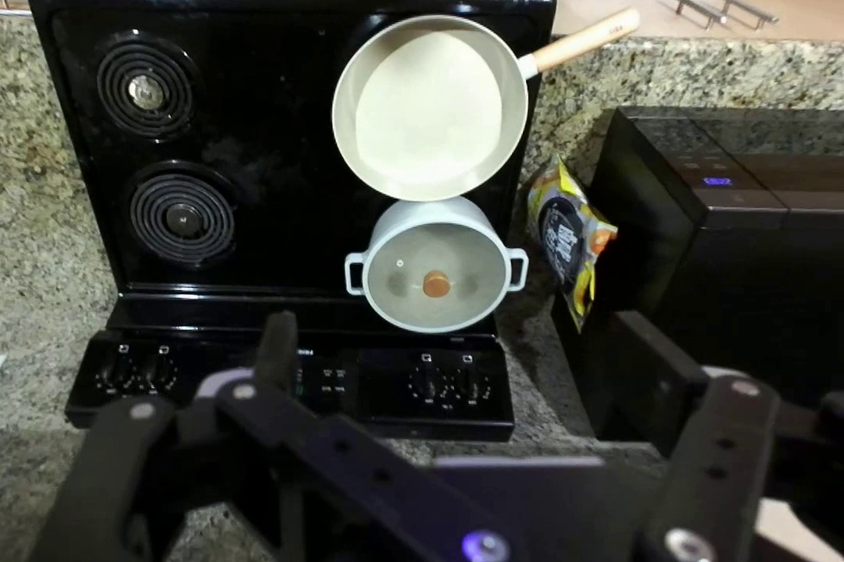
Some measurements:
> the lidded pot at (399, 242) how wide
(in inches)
I'd put it at 10.1in.
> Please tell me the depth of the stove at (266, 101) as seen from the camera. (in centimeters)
90.0cm or so.
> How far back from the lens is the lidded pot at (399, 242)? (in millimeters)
961mm from the camera.
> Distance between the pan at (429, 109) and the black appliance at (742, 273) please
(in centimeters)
Somewhere around 48.5cm.
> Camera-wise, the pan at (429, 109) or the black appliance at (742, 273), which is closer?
Looks like the black appliance.
